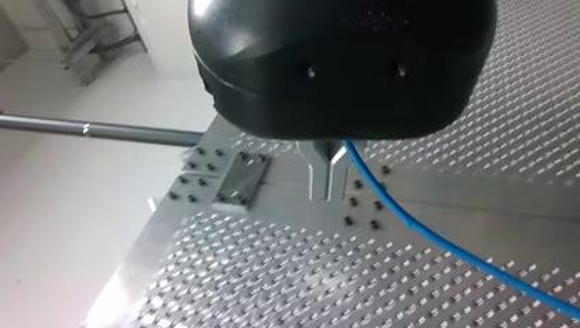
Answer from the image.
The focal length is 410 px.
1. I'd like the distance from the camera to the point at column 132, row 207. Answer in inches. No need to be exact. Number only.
62
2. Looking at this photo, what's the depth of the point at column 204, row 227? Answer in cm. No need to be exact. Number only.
52
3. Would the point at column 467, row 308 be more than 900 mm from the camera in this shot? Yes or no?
no
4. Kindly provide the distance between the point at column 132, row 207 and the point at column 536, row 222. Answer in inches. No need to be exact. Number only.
56
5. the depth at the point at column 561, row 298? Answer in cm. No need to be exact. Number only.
39
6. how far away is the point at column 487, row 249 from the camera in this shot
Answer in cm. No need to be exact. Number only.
44
